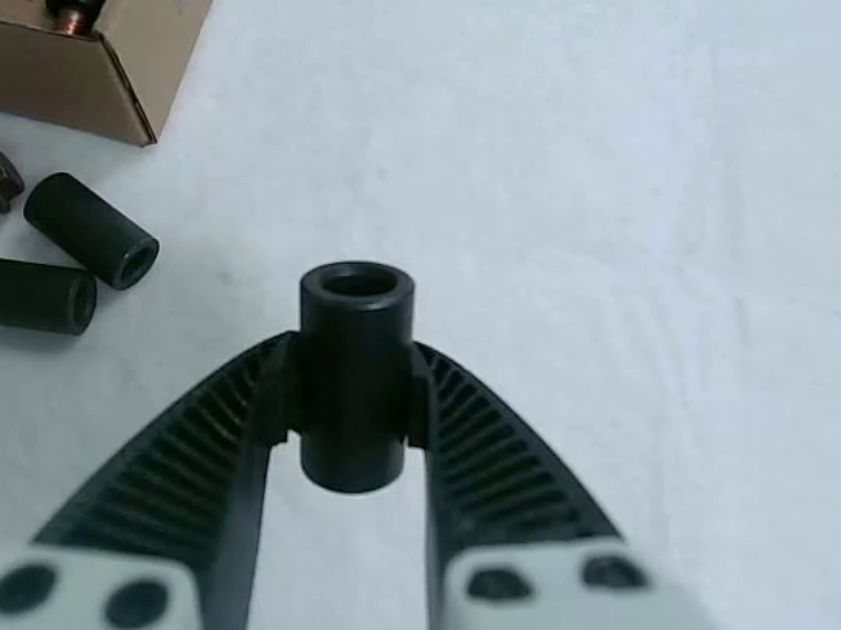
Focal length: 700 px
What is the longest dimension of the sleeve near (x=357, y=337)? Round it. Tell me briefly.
It comes to about 4 cm.
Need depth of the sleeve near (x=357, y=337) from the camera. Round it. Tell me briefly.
I'd say 12 cm.
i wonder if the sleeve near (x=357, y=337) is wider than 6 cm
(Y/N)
N
